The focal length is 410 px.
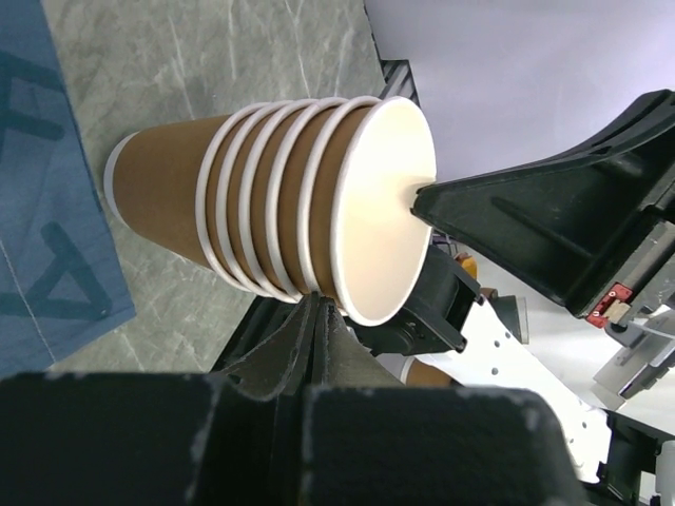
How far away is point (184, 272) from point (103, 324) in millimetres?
62

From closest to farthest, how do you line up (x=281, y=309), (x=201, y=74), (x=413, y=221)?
(x=413, y=221), (x=201, y=74), (x=281, y=309)

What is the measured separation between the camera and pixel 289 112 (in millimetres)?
152

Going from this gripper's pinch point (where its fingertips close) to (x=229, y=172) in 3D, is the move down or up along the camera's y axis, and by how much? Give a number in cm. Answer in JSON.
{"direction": "up", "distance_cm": 4.8}

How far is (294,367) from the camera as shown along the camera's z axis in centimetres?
8.3

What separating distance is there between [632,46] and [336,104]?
38.5 centimetres

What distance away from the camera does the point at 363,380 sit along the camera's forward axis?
0.077 metres

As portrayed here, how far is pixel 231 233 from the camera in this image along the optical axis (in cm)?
15.8

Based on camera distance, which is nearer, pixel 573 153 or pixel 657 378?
pixel 573 153

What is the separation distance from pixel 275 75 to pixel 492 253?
22.7 cm

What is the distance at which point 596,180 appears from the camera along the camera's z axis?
0.566 feet

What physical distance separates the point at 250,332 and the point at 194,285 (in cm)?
7.6

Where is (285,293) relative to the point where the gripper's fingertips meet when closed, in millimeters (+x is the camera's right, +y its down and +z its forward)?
(-14, -3, 14)

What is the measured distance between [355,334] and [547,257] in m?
0.189

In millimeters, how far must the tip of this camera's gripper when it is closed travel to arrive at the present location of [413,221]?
72

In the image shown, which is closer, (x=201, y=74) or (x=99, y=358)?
(x=99, y=358)

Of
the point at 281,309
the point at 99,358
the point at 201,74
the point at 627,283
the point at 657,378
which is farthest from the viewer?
the point at 657,378

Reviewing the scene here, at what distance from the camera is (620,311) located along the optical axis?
16.4cm

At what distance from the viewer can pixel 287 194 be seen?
0.454 ft

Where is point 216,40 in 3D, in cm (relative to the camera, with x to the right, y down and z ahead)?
(-7.9, -14.2, 27.0)

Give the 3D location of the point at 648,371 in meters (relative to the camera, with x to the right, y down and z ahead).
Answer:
(0.371, 0.138, 0.485)

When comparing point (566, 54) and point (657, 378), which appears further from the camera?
point (657, 378)

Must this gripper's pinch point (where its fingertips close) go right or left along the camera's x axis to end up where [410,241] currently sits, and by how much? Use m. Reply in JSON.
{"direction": "right", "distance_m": 0.041}

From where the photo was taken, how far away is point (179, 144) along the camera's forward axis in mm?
179

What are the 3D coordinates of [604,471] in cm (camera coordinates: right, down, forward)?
(23.2, 18.6, 35.2)

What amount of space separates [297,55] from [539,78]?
0.901ft

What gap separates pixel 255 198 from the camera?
0.478ft
